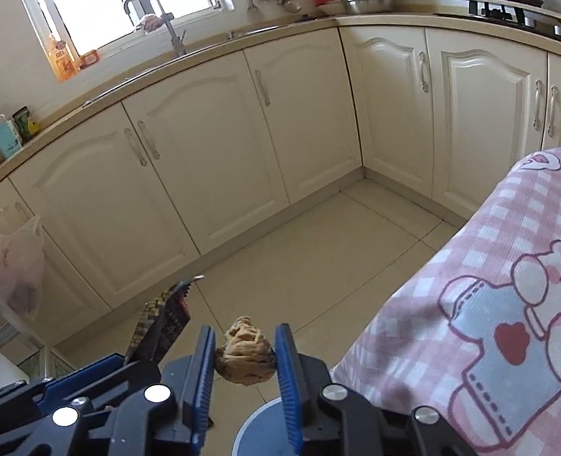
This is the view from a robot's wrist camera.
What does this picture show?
A gripper with blue-lined fingers is holding a brown, wrinkled walnut-like object in a kitchen with cream cabinets and a tiled floor.
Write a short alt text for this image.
Robot gripper holding a small item in a kitchen.
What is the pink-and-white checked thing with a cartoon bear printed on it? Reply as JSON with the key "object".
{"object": "cloth"}
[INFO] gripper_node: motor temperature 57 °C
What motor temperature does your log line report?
57 °C
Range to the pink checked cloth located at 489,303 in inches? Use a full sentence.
The distance between the camera and the pink checked cloth located at 489,303 comes out to 4.5 in.
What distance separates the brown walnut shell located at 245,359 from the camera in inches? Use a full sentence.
From where the picture was taken, the brown walnut shell located at 245,359 is about 4.1 in away.
